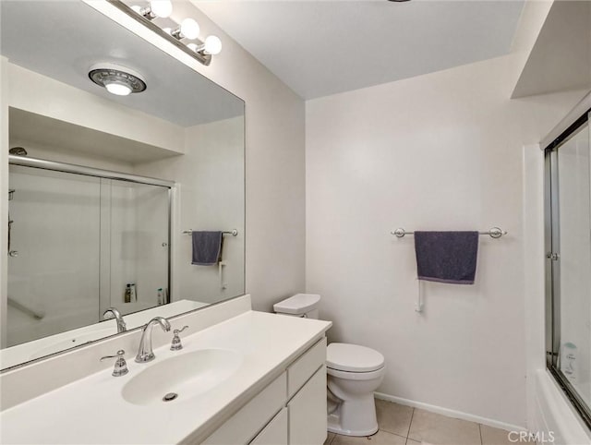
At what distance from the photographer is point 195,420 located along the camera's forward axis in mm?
713

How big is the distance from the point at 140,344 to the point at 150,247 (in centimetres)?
39

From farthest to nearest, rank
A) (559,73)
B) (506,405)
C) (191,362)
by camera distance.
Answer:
(506,405)
(559,73)
(191,362)

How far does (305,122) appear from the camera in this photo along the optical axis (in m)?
2.48

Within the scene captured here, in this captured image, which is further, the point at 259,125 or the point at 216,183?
the point at 259,125

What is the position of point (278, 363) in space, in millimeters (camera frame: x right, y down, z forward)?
(-61, 499, 1037)

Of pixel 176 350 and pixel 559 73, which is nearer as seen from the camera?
pixel 176 350

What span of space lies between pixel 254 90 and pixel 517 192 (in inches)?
69.6

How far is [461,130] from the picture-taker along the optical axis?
76.9 inches

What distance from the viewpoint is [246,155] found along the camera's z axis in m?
1.76

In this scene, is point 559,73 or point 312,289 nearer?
point 559,73

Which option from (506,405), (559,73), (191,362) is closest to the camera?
(191,362)

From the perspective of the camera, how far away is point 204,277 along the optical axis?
152cm

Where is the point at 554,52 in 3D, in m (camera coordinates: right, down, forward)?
(1.18, -0.78, 1.33)

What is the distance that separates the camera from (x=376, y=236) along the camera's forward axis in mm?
2195

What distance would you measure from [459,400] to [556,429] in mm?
687

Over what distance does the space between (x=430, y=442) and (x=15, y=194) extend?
7.49ft

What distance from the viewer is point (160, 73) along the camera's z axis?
1.30 metres

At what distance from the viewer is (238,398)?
827 mm

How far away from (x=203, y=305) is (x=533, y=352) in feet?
6.40

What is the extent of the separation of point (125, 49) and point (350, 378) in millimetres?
1977

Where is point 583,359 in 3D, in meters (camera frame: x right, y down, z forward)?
(1.47, 0.70, 1.50)

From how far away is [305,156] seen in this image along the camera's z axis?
247 cm
